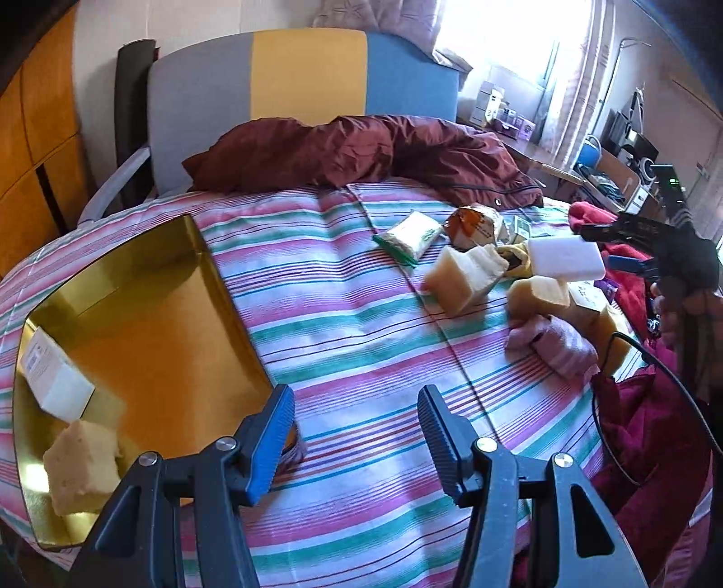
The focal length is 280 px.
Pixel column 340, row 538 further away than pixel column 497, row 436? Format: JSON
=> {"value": false}
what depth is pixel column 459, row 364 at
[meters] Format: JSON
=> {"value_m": 0.234}
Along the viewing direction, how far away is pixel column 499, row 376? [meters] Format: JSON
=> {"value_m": 0.230}
